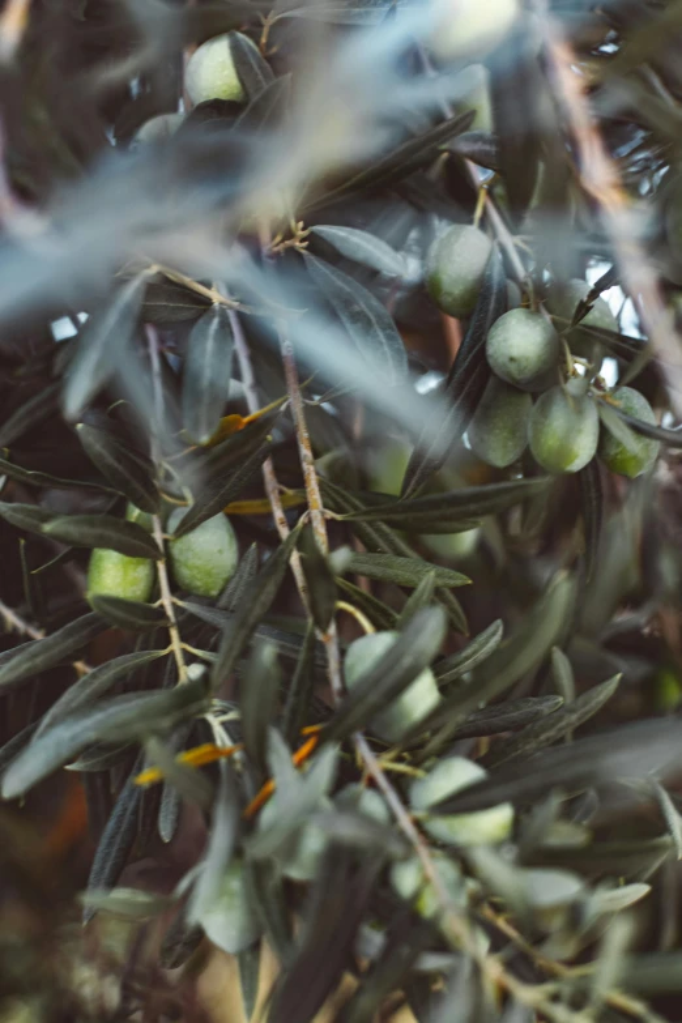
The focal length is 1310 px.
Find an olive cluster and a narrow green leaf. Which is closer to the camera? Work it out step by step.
Olive cluster: at (538, 371), depth ≈ 29.9 cm
Narrow green leaf: at (252, 609), depth ≈ 26.4 cm
Compare the depths: 26.4 < 29.9
Answer: narrow green leaf
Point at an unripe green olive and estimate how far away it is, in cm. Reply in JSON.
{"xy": [408, 698], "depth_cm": 24.9}
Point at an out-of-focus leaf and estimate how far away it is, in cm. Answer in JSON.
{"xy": [460, 383], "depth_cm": 31.3}
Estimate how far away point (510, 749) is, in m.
0.274
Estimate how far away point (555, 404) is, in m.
0.296
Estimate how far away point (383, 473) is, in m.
0.413
